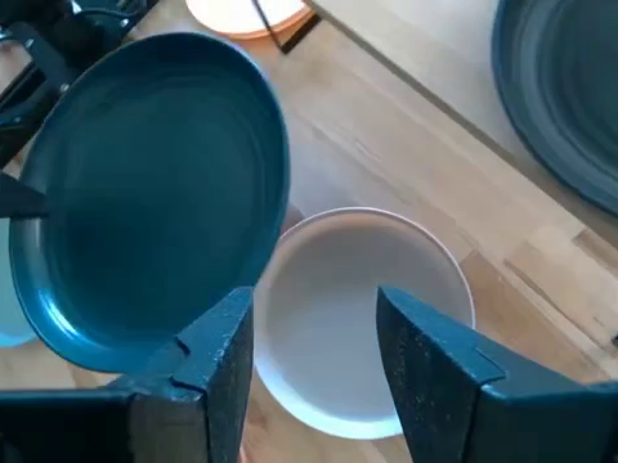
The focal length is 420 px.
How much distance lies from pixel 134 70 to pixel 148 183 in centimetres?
7.4

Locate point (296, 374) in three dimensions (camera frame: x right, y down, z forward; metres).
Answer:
(-0.011, 0.125, 0.363)

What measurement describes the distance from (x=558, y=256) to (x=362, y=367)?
0.18 m

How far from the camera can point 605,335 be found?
320mm

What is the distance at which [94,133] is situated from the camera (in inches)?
10.95

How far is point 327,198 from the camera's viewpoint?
0.40 metres

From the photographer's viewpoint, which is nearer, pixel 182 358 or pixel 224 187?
pixel 182 358

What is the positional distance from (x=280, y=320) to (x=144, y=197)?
6.84 inches

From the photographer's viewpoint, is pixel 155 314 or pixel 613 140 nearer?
pixel 613 140

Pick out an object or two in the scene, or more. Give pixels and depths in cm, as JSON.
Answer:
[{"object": "whitish plate", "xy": [365, 320], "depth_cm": 36.1}, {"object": "teal plate", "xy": [155, 205], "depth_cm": 25.9}]

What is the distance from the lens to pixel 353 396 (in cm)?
34.9

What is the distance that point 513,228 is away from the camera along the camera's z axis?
352 millimetres

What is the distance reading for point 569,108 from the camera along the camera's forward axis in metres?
0.21

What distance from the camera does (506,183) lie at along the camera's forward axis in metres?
0.36

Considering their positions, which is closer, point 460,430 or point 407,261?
point 460,430

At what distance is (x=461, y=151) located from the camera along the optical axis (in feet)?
1.23

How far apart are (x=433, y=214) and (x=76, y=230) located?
0.28 metres

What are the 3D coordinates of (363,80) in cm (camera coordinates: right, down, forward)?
(5.3, -14.8, 41.5)
